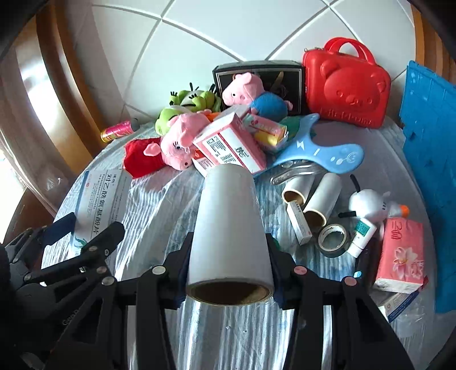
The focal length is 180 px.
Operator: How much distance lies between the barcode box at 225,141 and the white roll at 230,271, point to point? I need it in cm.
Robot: Around 24.7 cm
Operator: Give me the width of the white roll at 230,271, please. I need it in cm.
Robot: Around 4.2 cm
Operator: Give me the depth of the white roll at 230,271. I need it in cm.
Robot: Around 7.3 cm
